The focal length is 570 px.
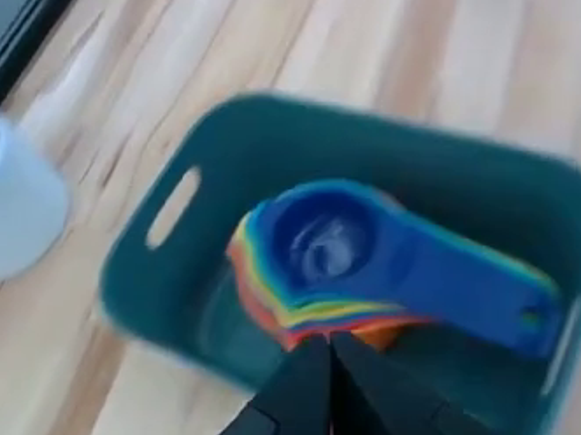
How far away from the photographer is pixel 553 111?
378 mm

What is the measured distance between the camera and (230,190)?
33.3 centimetres

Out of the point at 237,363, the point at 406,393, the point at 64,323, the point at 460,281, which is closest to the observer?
the point at 406,393

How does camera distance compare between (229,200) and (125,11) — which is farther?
(125,11)

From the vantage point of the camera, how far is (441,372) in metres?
0.291

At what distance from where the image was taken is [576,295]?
0.248 metres

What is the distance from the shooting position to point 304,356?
9.1cm

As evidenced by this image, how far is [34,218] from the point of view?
1.239 feet

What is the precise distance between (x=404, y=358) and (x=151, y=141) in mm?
265

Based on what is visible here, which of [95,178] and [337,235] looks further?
[95,178]

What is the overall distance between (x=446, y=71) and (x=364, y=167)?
0.160m

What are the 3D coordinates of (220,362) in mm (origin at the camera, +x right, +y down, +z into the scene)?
(-40, 83, 318)

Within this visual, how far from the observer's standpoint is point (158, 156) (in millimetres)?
439

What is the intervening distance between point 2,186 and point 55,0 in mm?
311

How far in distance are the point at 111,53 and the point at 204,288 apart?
30.2 cm

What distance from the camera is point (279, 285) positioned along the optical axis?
0.262m

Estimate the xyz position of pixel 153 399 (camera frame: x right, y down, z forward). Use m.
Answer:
(-0.080, 0.106, 0.322)

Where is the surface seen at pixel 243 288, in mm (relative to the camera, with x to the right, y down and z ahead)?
(-24, 35, 278)

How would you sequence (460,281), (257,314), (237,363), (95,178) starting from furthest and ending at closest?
1. (95,178)
2. (237,363)
3. (257,314)
4. (460,281)

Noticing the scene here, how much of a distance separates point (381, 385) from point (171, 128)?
400 millimetres

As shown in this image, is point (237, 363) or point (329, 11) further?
point (329, 11)

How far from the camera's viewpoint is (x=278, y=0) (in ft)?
1.702
